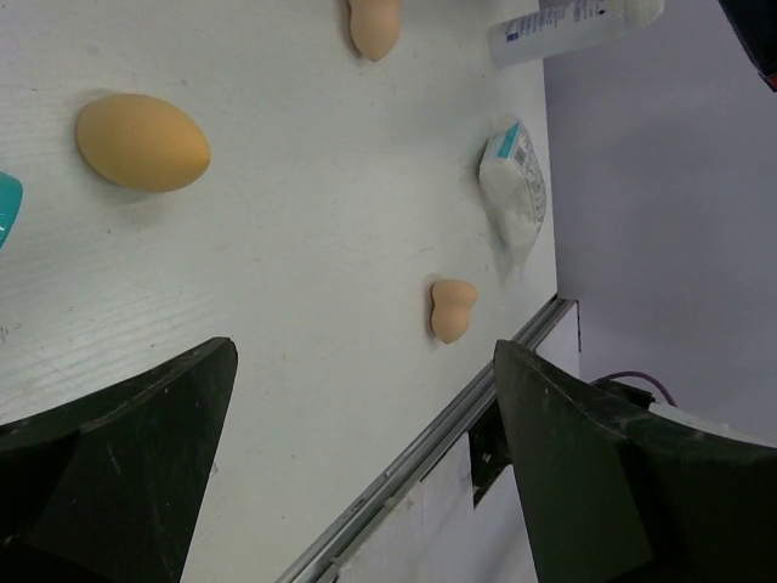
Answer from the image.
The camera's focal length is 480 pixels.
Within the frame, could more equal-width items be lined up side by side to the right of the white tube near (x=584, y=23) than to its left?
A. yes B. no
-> B. no
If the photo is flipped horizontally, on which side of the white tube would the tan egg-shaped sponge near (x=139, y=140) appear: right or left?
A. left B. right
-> B. right
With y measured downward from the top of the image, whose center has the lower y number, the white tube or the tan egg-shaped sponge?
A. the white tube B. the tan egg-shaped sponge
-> A. the white tube
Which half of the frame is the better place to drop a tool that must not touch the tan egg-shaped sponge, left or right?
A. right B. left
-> A. right
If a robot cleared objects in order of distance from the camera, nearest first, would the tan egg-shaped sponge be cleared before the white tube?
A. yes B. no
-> A. yes
